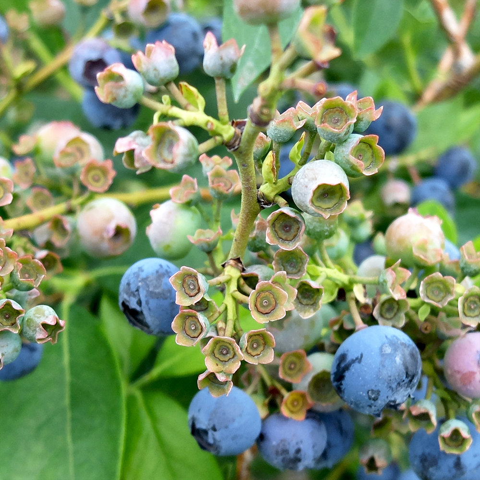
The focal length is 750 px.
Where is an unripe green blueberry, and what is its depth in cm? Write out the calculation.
Pixel: (106, 227)
Opposite edges: (93, 256), (118, 200)
Span in pixels = sqrt((118 - 93)^2 + (256 - 200)^2) = 61 px
Real span: about 1.2 cm
Distance = focal length * real span / span in pixels = 750 * 1.2 / 61 = 14.8 cm
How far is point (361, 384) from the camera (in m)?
0.119
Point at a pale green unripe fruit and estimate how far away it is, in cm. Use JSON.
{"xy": [173, 229], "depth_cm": 12.9}
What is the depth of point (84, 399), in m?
0.153
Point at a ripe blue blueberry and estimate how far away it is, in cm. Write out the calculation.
Pixel: (376, 369)
Opposite edges: (341, 397), (412, 341)
Span in pixels = sqrt((412 - 341)^2 + (397 - 341)^2) = 90 px
Real span: about 1.4 cm
Distance = focal length * real span / span in pixels = 750 * 1.4 / 90 = 11.7 cm
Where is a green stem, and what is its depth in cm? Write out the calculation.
Pixel: (246, 190)
Opposite edges: (241, 257), (249, 120)
Span in pixels = sqrt((249 - 241)^2 + (257 - 120)^2) = 137 px
Real span: about 2.0 cm
Distance = focal length * real span / span in pixels = 750 * 2.0 / 137 = 10.9 cm
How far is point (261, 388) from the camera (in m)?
0.137
